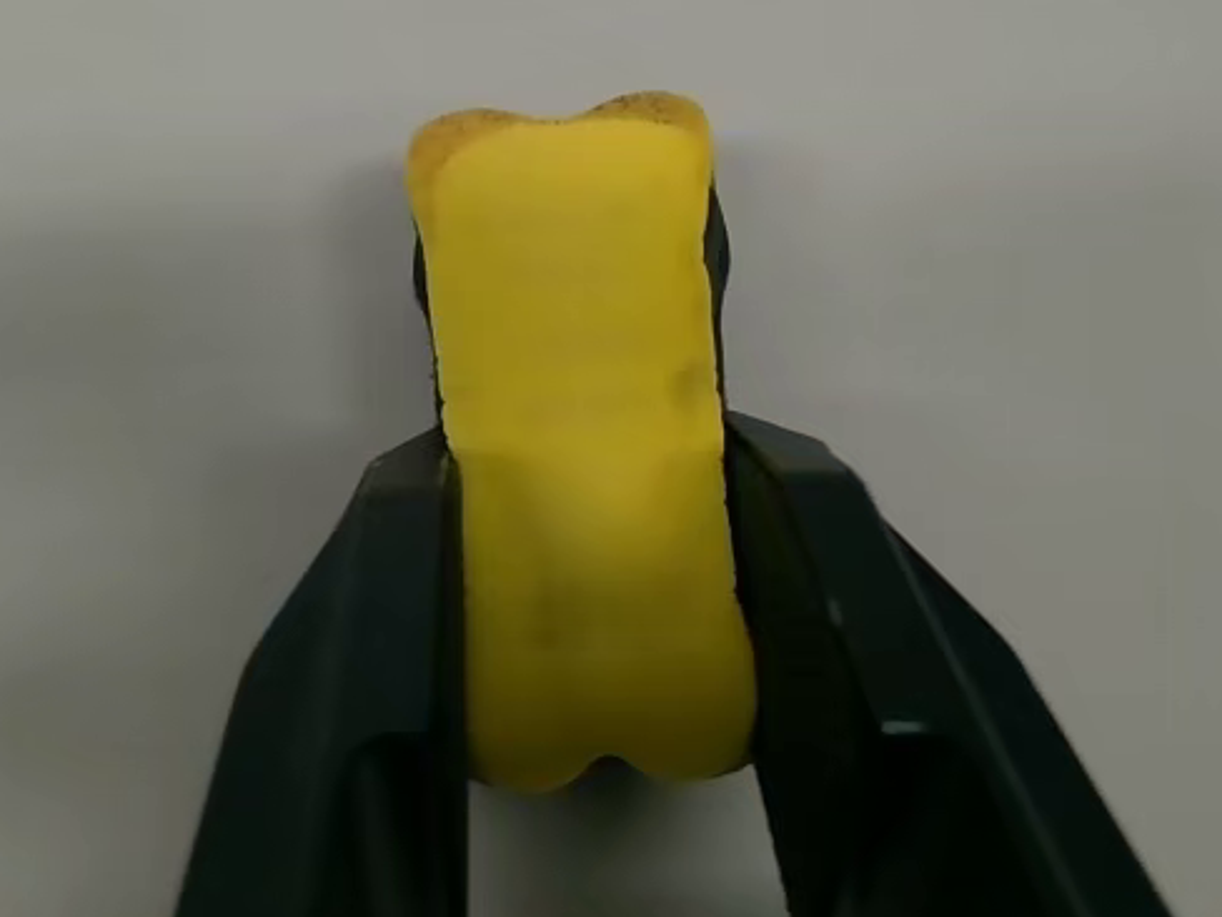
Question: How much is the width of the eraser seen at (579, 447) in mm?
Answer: 23

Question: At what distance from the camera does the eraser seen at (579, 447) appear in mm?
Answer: 84

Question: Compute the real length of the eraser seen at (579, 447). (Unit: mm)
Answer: 57

